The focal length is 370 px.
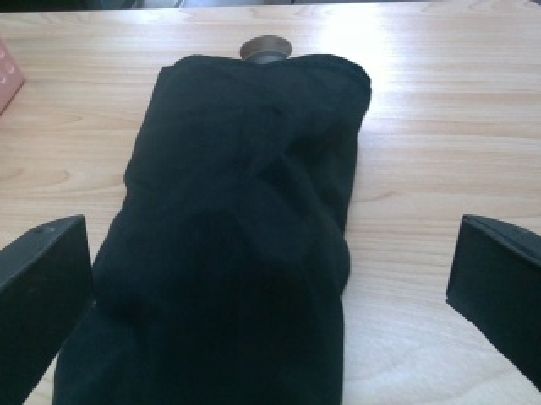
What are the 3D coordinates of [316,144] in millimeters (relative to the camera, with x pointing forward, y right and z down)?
(206, 25, -32)

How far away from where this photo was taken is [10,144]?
289mm

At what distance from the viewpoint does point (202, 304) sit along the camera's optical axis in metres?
0.159

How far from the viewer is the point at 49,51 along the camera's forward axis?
1.214ft

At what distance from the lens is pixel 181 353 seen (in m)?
0.152

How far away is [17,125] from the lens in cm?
30.2

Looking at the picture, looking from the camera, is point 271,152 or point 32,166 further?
point 32,166

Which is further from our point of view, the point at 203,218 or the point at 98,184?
the point at 98,184

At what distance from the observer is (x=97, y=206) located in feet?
0.814

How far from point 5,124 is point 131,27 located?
0.169 metres

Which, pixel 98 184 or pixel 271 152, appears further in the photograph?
pixel 98 184

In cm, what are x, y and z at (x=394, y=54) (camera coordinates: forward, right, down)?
(33.5, 10.9, -13.1)

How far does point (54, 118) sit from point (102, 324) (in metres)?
0.222

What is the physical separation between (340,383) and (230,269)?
0.075 metres

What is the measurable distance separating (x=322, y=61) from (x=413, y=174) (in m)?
0.097

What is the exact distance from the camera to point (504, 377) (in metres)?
0.182

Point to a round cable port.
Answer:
(266, 46)

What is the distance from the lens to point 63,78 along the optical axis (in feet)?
1.113
